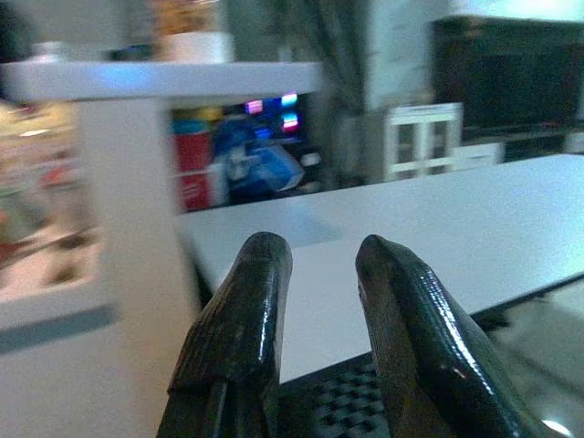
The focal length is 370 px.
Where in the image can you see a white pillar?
(128,192)

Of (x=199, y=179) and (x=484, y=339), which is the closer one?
(x=484, y=339)

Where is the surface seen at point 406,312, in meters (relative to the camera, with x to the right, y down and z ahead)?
(0.020, 0.017, 0.067)

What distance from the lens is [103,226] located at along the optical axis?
41.5 cm

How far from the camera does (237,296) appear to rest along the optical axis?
0.227 feet

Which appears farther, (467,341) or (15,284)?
(15,284)

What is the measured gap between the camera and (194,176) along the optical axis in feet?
3.31

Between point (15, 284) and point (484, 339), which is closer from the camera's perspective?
point (484, 339)

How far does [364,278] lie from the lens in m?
0.09

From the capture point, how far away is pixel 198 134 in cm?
99.9

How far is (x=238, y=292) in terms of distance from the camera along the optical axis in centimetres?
7.0

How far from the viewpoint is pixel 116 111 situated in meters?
0.39

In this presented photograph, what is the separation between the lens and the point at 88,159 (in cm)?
39.1

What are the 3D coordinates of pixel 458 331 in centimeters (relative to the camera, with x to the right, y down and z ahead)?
(2.6, 1.8, 6.0)

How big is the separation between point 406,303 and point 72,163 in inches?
29.54

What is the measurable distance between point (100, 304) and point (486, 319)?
18.37 inches

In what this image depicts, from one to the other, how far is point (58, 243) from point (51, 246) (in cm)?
1.4

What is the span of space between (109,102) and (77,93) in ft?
0.10
